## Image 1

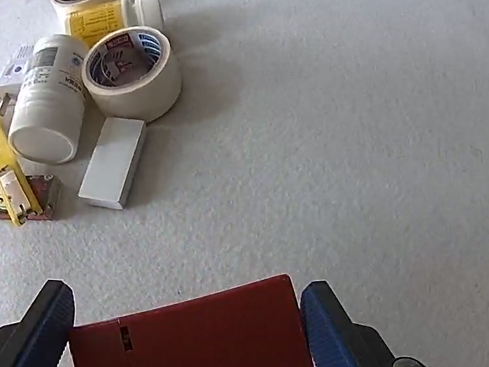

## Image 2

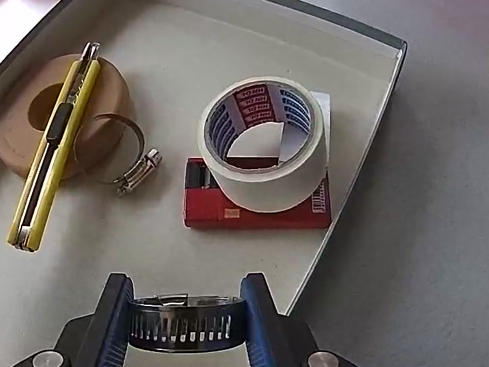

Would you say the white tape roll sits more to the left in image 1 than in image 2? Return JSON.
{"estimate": "yes"}
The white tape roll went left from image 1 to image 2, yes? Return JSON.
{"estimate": "no"}
